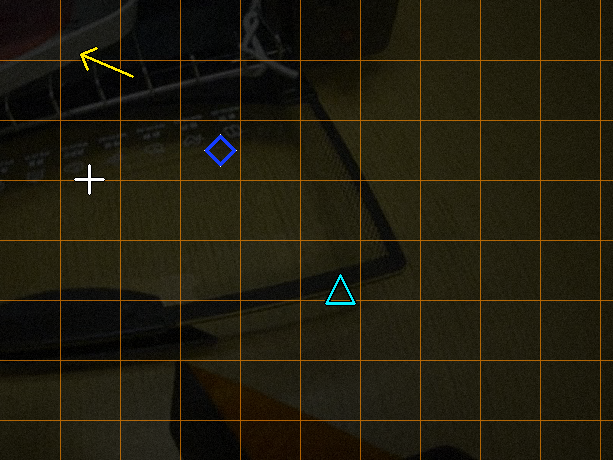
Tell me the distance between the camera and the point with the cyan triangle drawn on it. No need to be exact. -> 17 cm
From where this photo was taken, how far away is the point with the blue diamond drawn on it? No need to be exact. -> 24 cm
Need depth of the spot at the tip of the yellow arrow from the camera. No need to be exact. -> 20 cm
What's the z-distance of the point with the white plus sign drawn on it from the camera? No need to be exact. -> 22 cm
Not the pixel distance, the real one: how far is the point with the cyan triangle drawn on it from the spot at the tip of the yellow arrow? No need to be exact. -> 17 cm
